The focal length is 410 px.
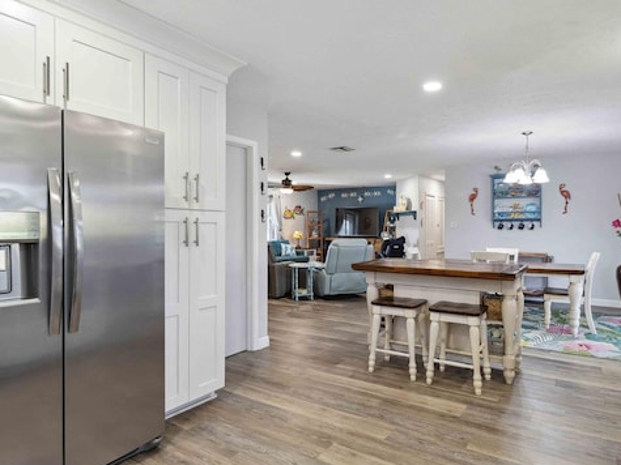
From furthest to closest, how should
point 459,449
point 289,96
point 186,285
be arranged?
point 289,96
point 186,285
point 459,449

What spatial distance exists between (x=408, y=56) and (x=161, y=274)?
2.12 meters

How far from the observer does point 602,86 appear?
3.25 metres

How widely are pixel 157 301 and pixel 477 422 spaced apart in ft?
6.76

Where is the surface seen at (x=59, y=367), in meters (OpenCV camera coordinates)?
(-1.10, 0.60, 1.92)

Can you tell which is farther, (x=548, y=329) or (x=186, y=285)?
(x=548, y=329)

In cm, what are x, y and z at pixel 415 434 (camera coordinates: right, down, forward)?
(62, 120, 239)

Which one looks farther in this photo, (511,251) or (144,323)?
(511,251)

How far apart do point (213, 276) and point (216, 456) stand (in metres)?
1.12

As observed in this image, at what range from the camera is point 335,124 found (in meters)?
4.73

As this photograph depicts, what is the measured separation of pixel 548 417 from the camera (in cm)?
254

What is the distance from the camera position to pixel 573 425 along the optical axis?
242 centimetres

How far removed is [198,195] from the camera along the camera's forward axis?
278cm

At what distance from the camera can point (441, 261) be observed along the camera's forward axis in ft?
13.4

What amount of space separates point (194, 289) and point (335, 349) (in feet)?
6.24

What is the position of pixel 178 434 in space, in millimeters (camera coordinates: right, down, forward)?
(-771, 1193, 2504)

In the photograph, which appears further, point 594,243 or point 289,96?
point 594,243

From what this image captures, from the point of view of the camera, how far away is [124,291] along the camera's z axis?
217 cm

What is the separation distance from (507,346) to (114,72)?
330 cm

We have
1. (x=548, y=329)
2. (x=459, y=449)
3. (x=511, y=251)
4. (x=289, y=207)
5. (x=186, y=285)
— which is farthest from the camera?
(x=289, y=207)

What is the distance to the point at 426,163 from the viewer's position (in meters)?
7.47

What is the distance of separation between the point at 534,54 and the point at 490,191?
4.79 meters

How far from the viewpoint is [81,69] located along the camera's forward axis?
222cm
